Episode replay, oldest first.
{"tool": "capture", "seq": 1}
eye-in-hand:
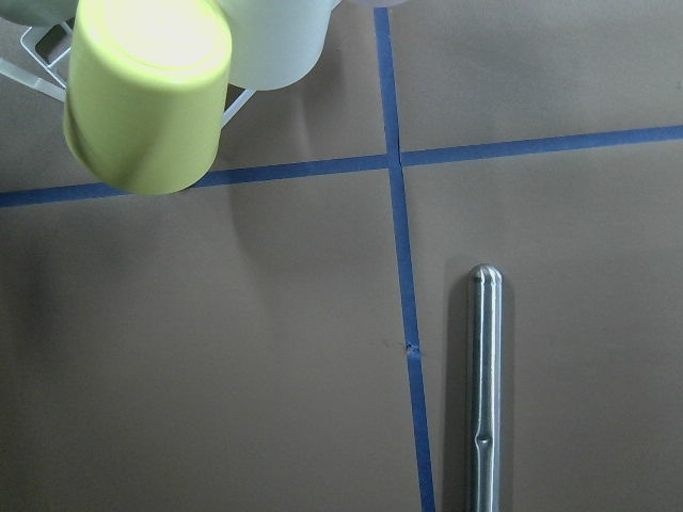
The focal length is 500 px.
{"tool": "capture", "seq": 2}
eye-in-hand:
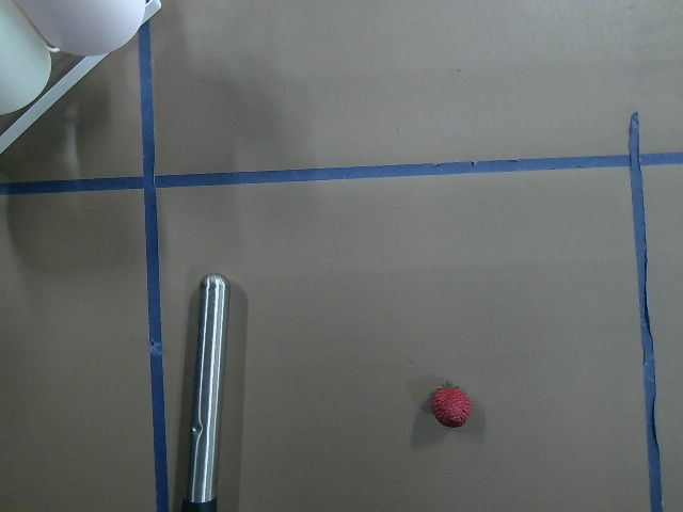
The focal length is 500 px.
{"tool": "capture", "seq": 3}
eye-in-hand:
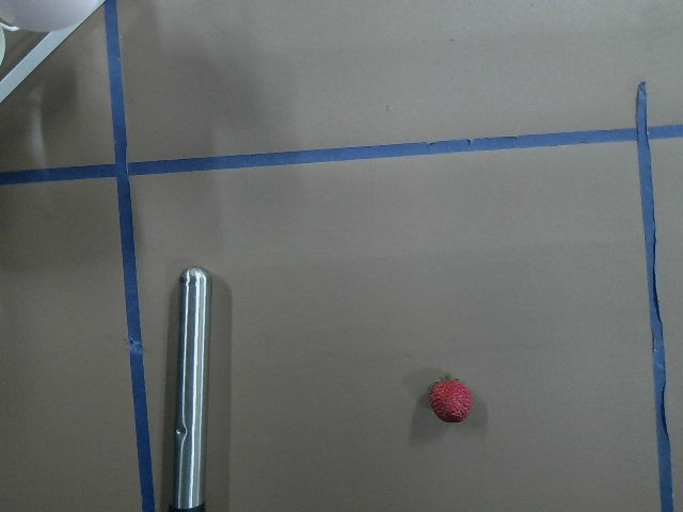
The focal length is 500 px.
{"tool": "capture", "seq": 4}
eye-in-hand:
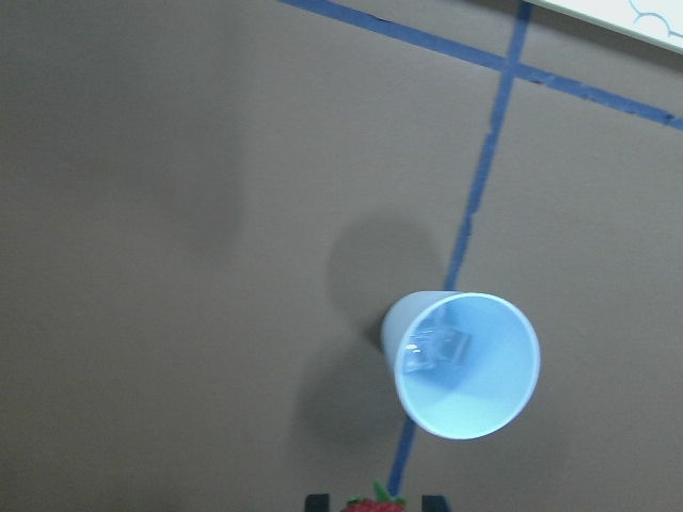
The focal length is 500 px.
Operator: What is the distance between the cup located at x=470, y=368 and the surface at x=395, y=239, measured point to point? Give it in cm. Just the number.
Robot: 9.6
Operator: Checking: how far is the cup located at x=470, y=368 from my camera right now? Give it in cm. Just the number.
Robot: 31.7
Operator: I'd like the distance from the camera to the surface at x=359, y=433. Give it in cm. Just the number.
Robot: 33.7
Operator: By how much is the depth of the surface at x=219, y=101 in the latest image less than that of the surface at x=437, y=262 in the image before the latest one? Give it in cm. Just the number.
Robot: 6.9
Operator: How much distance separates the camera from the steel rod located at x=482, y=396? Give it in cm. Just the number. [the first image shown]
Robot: 33.6
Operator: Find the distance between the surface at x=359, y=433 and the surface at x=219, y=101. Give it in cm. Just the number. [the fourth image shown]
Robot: 23.6
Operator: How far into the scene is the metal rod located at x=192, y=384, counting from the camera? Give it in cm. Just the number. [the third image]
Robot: 35.8
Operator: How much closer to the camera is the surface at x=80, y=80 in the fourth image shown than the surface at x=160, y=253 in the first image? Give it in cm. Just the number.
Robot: 4.5
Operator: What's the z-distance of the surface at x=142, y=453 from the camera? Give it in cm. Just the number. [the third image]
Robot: 37.6
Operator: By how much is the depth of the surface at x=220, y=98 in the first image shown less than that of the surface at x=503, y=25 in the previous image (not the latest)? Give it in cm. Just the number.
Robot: 16.3
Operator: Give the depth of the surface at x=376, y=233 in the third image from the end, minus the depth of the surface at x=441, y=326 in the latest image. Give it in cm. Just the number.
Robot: 7.2
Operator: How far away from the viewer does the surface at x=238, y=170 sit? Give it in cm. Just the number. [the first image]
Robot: 34.1
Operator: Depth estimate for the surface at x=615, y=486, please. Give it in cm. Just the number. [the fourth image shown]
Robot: 36.9
